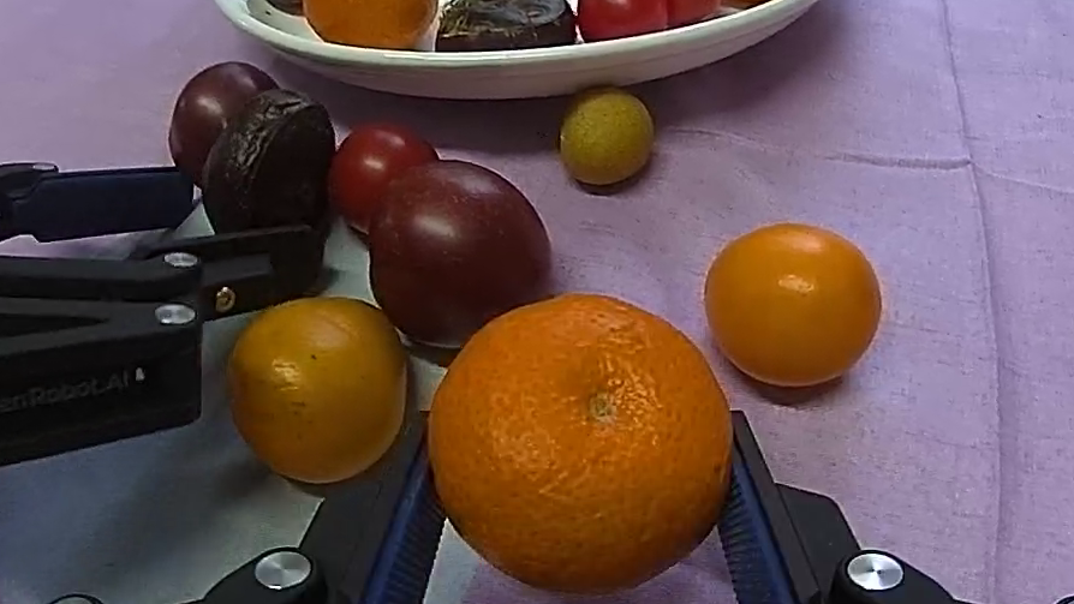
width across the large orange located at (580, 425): 43 mm
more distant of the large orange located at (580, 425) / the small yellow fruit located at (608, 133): the small yellow fruit
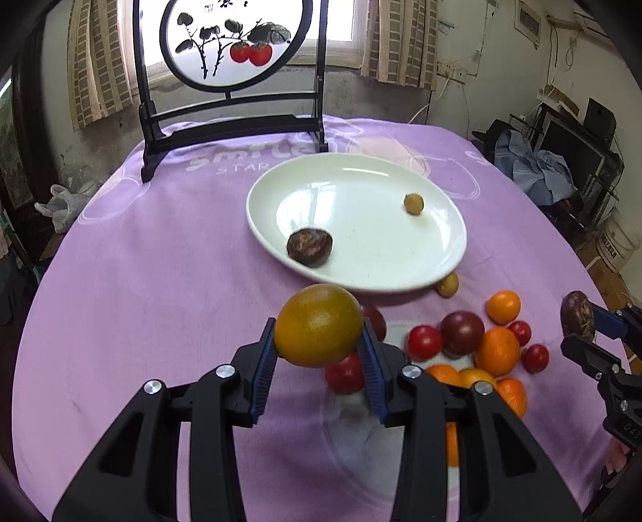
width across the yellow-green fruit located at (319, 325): 38 mm
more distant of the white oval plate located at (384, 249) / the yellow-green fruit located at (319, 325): the white oval plate
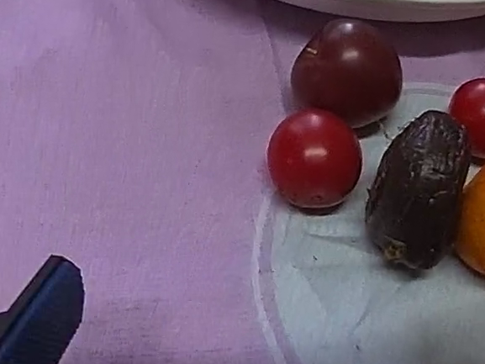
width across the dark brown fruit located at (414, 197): 26 mm
